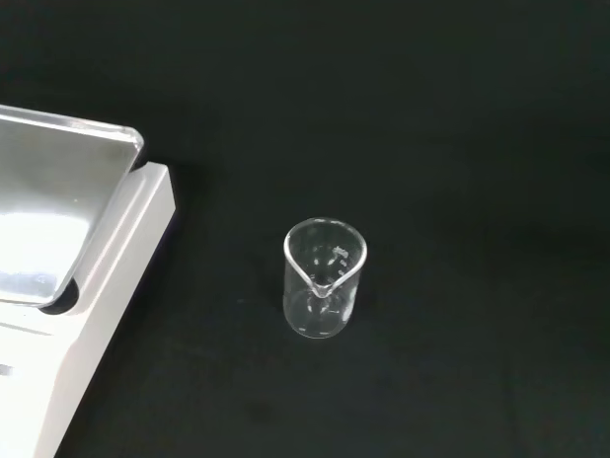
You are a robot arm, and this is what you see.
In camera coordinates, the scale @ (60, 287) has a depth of 35.6 cm.
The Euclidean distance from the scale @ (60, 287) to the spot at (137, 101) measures 27.5 cm.
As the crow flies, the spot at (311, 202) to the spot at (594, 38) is 43.1 cm.
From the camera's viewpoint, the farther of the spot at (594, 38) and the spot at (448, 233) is the spot at (594, 38).
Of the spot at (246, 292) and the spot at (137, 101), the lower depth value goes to the spot at (246, 292).
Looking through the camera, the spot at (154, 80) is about 60.1 cm away.
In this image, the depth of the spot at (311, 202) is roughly 51.2 cm.
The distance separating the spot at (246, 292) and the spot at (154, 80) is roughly 26.8 cm.
